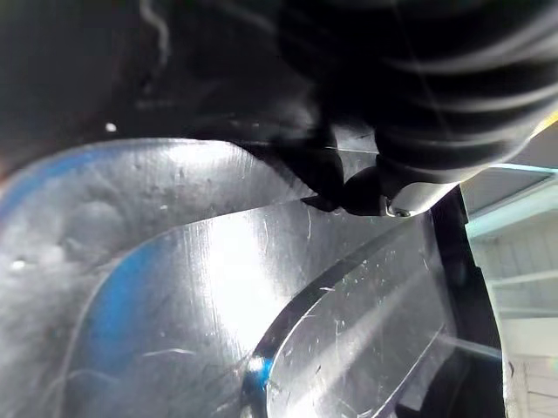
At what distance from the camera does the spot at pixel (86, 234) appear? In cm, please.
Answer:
~6.8 cm
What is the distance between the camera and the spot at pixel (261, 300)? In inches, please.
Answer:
~3.6 in
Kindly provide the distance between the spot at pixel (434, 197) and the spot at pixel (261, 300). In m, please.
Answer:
~0.071 m
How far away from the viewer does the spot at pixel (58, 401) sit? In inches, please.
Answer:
~2.4 in
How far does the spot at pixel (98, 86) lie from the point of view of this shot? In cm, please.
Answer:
~7.8 cm
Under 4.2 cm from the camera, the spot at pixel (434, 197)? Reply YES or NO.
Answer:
NO
